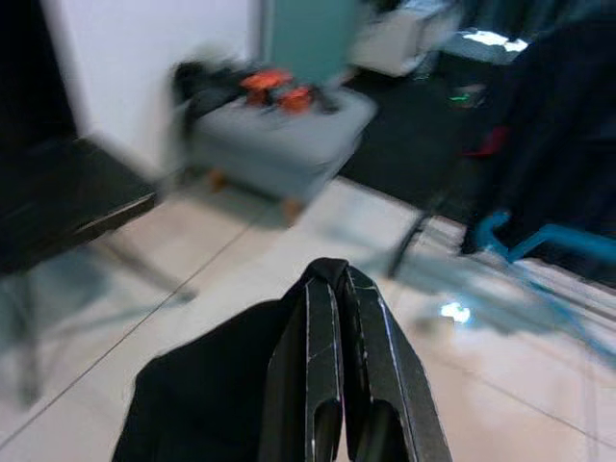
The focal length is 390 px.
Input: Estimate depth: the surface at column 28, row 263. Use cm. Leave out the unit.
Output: 75.1
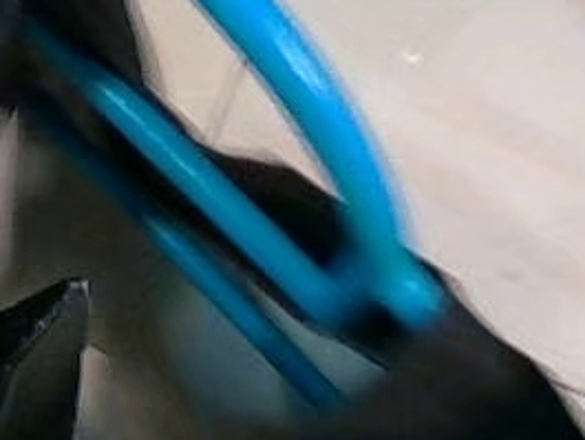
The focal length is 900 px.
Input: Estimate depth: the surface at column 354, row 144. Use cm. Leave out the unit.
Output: 11.2
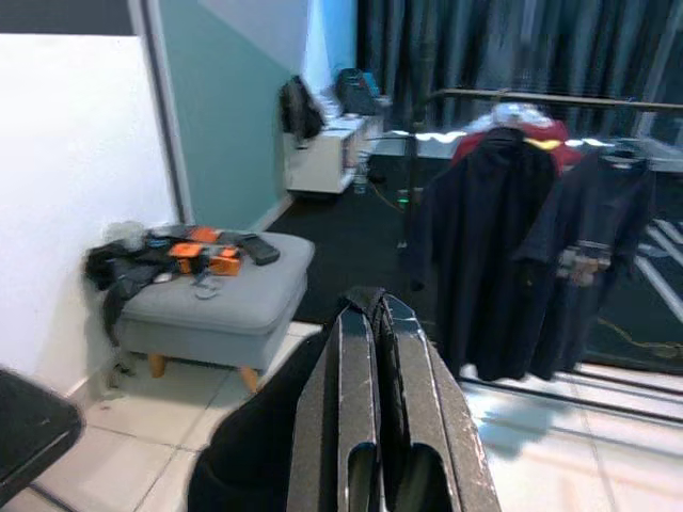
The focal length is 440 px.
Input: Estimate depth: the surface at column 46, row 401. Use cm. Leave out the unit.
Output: 83.1
